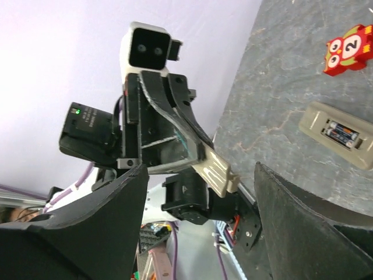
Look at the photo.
Pick the nearer of the small red owl gadget at pixel 353,47 and the cover at pixel 217,170.
A) the small red owl gadget B) the cover
B

What's the distance to the remote control at pixel 346,135 from the camera position?
A) 0.29 meters B) 0.20 meters C) 0.14 meters
A

Estimate the real-world distance between the remote control at pixel 346,135 and the small red owl gadget at pixel 353,47.
A) 0.03 meters B) 0.02 meters C) 0.06 meters D) 0.12 meters
D

Point 327,155 or point 69,174: which one is farther away from the camera?
A) point 69,174 B) point 327,155
A

Which sits closer to the camera, point 306,128 or point 131,49, in this frame?
A) point 131,49 B) point 306,128
A

What's the z-distance of point 49,127 from the camera?
A) 0.69 meters B) 0.49 meters
A

